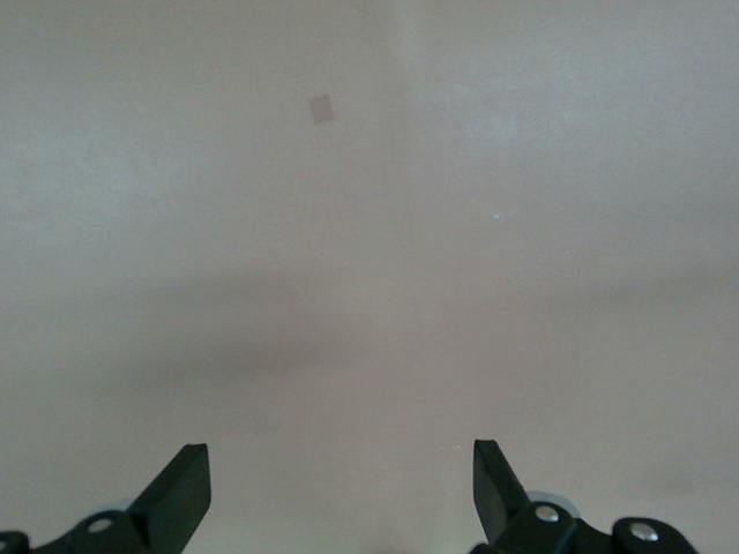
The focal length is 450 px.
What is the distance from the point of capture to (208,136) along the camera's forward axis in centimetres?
53.2

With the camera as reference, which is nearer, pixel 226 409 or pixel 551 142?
pixel 551 142

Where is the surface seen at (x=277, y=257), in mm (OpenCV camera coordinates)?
(-120, -30, 563)

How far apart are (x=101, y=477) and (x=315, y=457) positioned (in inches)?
12.20

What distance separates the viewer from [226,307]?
0.578m

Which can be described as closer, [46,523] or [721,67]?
[721,67]

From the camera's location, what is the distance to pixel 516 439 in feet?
2.011

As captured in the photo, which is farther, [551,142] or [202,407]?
[202,407]

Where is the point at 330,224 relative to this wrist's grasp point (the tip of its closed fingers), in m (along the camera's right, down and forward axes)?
(-0.042, -0.133, 0.389)

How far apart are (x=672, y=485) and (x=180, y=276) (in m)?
0.733

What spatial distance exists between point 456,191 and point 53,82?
1.615ft

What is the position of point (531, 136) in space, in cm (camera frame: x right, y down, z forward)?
(18.8, -17.2, 52.8)

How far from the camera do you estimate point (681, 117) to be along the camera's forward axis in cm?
52.2

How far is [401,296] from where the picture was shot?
57.1 cm

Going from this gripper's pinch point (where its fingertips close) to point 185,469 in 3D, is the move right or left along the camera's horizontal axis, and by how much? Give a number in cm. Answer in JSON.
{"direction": "left", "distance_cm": 4.5}

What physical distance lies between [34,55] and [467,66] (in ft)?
1.641

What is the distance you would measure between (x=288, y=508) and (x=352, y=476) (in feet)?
0.354

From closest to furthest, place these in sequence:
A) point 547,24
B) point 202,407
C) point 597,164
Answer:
point 547,24 → point 597,164 → point 202,407

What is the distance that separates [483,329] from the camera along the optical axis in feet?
1.903

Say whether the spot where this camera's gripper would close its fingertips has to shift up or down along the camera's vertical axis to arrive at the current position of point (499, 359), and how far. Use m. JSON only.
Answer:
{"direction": "down", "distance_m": 0.040}

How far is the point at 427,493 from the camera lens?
2.077 ft

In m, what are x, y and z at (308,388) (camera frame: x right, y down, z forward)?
(-0.086, 0.143, 0.600)

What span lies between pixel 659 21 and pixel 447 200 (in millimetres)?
307

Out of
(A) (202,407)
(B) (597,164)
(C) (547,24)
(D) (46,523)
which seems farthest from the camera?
(D) (46,523)

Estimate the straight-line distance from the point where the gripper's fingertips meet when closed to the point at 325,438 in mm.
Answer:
480

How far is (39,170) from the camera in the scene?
542 mm

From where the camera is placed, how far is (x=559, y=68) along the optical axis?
0.512 meters
